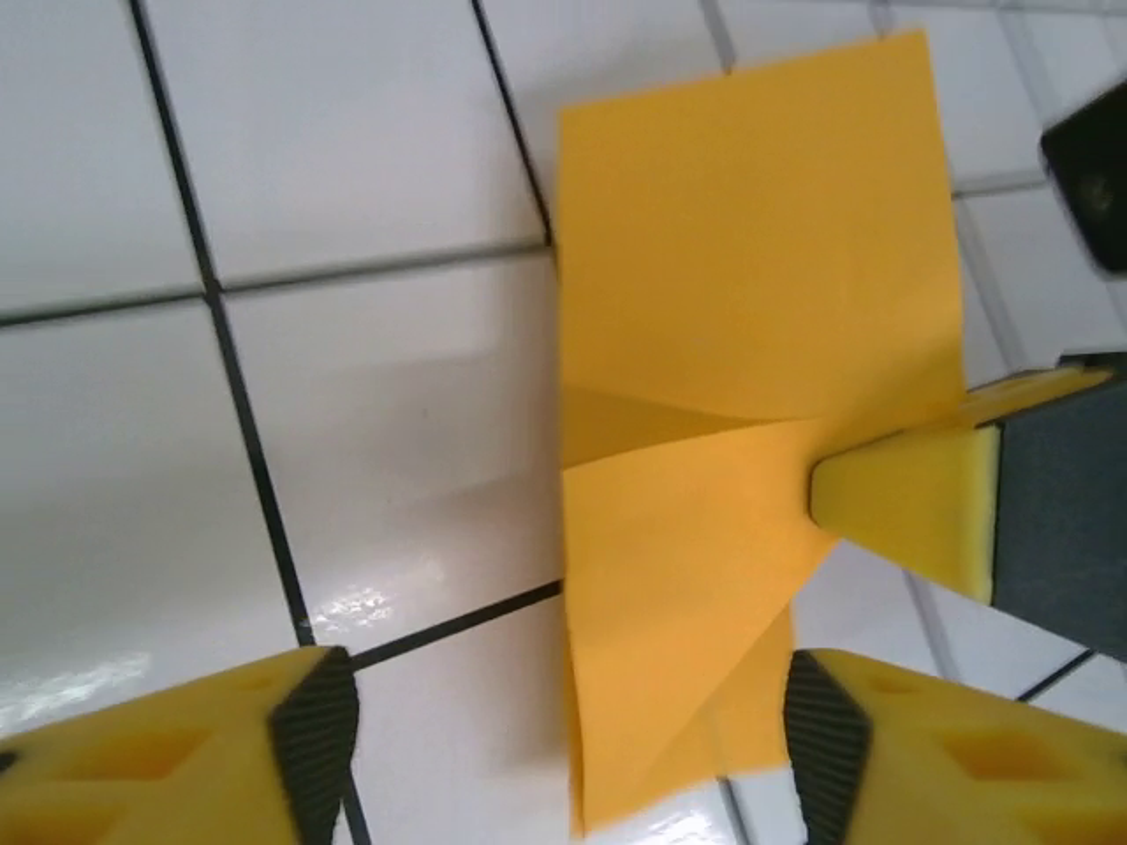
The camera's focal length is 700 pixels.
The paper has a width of 7.9 cm.
